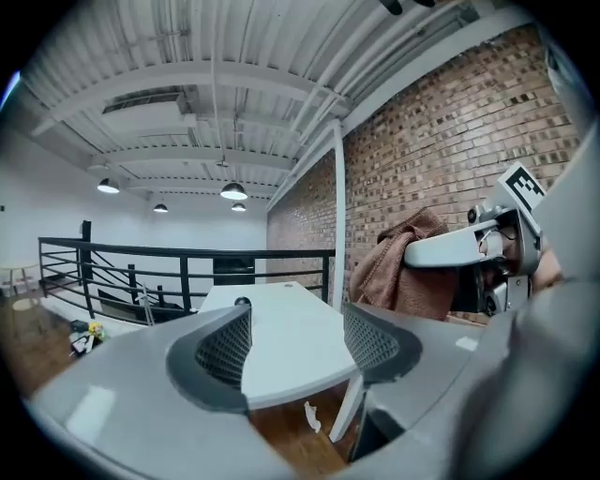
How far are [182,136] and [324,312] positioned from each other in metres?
3.569

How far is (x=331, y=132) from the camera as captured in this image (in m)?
1.630

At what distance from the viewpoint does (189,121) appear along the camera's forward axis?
1333 mm

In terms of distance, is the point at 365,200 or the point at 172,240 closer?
the point at 365,200

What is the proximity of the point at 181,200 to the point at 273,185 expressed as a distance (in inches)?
157.94

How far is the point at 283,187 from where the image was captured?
3.825 metres

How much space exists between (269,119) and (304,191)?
4.564 feet

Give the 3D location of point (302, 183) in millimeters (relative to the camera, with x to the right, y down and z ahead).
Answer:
(66, -1074, 2769)

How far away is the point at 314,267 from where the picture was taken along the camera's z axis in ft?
7.102

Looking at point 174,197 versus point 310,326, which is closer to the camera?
point 310,326

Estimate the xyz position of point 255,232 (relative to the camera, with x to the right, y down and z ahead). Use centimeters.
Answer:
(-192.9, -14.2, 611.2)

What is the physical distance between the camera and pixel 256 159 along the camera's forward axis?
282.6cm

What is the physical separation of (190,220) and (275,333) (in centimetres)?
642.0

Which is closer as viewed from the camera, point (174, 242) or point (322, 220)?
point (322, 220)

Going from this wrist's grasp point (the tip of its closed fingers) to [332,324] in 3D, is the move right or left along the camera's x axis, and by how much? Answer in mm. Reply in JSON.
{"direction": "right", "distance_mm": 120}

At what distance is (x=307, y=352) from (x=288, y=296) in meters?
0.442

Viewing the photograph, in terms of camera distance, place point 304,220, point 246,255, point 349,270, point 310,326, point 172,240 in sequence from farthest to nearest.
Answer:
point 172,240, point 304,220, point 349,270, point 246,255, point 310,326

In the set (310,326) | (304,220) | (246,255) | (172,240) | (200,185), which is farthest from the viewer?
(172,240)

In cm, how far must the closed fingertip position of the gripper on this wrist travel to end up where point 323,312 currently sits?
56.9

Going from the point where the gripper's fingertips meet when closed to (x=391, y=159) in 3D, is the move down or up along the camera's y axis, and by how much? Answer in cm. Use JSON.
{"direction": "up", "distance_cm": 69.0}

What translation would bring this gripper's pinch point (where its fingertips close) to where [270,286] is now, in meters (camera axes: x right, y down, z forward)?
(-0.208, 0.299, 0.841)

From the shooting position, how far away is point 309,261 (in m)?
2.326

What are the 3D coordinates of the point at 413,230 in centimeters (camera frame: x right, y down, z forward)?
(11.9, -0.6, 12.4)

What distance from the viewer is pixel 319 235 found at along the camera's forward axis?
2.083 m

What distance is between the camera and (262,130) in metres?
2.124

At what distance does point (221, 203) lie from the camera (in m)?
5.550

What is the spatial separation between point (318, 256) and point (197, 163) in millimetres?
3949
